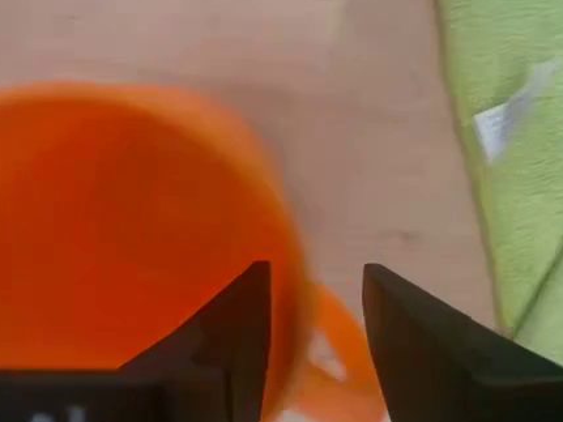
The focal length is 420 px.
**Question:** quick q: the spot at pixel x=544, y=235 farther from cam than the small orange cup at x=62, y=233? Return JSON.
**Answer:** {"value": true}

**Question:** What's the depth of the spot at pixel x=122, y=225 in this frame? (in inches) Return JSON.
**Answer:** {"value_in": 6.1}

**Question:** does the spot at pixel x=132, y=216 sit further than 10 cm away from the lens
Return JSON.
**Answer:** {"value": true}

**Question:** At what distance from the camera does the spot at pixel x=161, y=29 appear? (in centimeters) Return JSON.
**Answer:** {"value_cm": 15.0}

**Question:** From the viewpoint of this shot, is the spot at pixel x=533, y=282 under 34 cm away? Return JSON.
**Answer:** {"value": true}

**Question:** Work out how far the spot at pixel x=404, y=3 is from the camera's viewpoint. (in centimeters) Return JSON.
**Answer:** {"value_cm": 15.2}

